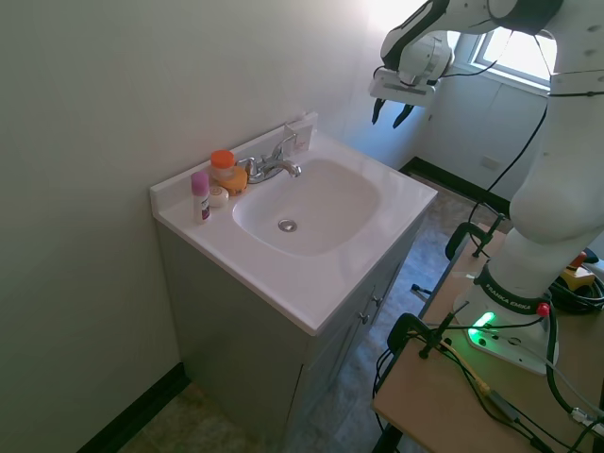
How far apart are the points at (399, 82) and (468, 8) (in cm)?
36.5
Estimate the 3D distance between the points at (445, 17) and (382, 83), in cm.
33.5
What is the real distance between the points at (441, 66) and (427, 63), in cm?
3.7
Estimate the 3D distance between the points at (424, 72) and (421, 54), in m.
0.047
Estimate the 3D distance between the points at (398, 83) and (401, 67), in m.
0.158
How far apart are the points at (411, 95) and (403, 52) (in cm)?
24.5
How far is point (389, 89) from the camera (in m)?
1.100
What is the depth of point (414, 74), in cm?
95.4
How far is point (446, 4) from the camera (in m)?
0.745
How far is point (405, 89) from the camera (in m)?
1.106
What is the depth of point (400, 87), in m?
1.101
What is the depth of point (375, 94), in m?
1.112
